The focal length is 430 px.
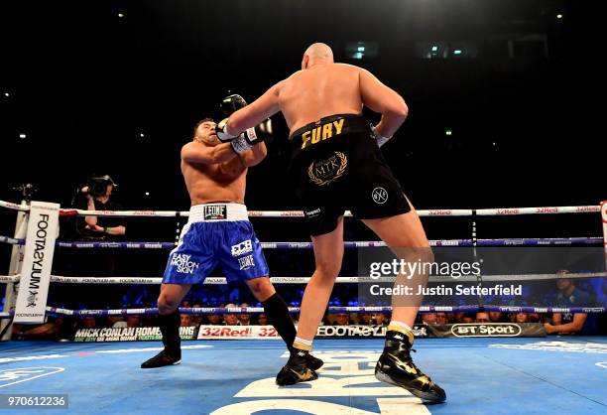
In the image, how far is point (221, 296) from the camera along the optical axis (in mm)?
9250

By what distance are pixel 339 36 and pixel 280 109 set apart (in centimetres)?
808

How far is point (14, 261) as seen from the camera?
380 centimetres

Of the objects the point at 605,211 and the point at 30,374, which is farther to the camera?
the point at 605,211

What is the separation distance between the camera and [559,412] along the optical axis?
3.83 feet

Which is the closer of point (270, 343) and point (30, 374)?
point (30, 374)

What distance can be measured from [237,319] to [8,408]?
4277mm

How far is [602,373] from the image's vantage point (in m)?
1.75

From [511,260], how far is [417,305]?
30.6 ft

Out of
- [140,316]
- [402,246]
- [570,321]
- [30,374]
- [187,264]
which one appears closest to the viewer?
[402,246]

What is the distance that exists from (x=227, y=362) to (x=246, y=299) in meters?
6.90

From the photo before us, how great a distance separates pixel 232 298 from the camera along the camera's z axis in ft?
28.8

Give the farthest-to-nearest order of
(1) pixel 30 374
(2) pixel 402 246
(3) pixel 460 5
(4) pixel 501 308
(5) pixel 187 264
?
(3) pixel 460 5 > (4) pixel 501 308 > (5) pixel 187 264 > (1) pixel 30 374 > (2) pixel 402 246

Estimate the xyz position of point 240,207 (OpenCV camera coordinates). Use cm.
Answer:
(-36, 0, 246)

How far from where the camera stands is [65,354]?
108 inches

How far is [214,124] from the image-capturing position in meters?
2.72

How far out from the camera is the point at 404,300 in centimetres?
152

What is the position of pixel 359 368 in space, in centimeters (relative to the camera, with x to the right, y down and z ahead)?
(26, 75, 201)

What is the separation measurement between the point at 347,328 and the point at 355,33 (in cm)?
714

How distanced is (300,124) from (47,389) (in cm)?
136

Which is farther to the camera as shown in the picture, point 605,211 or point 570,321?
point 570,321

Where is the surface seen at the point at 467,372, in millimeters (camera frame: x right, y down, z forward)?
(715, 719, 1888)

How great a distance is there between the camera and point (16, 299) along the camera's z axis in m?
3.62
